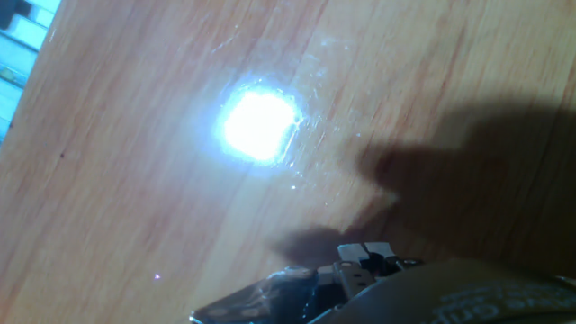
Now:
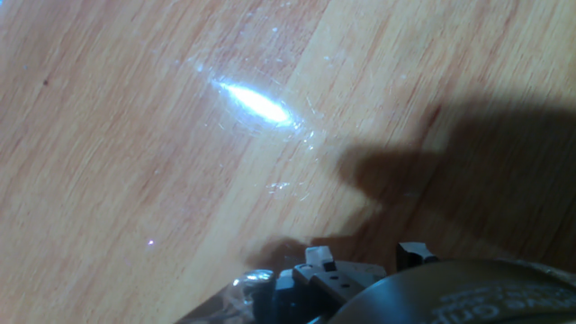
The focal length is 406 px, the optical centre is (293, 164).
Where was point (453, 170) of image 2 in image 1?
[406, 210]
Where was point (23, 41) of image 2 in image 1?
[42, 123]
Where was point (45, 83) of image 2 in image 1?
[61, 156]
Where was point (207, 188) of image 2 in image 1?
[200, 236]
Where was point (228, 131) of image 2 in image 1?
[215, 188]
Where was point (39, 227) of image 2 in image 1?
[62, 275]
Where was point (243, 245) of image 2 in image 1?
[233, 282]
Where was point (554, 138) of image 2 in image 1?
[491, 179]
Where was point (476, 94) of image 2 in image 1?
[421, 145]
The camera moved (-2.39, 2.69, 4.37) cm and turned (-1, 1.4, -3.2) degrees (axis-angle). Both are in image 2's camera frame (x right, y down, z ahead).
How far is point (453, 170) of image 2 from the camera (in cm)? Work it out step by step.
In image 1: (406, 210)
Lens distortion: small
With the camera's turn undone = (406, 210) rotated by (1, -1.4, 3.2) degrees = (393, 208)
Shift in x = 393 - 453 = -60 px
Pixels from centre = 393 - 293 = 100 px
Depth = (focal length * move right - pixels from centre * move ahead) / shift = (406 * (-2.39) - 100 * 4.37) / (-60) = (-970.34 - 437) / (-60) = -1407.34 / (-60) = 23.5 cm
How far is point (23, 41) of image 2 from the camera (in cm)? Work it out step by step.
In image 1: (42, 123)
Lens distortion: small
With the camera's turn undone = (42, 123) rotated by (1, -1.4, 3.2) degrees = (30, 101)
Shift in y = 101 - 41 = 60 px
Pixels from centre = 101 - 164 = -63 px
Depth = (focal length * move down - pixels from centre * move ahead) / shift = (406 * 2.69 - (-63) * 4.37) / 60 = (1092.14 - (-275.31)) / 60 = 1367.45 / 60 = 22.8 cm
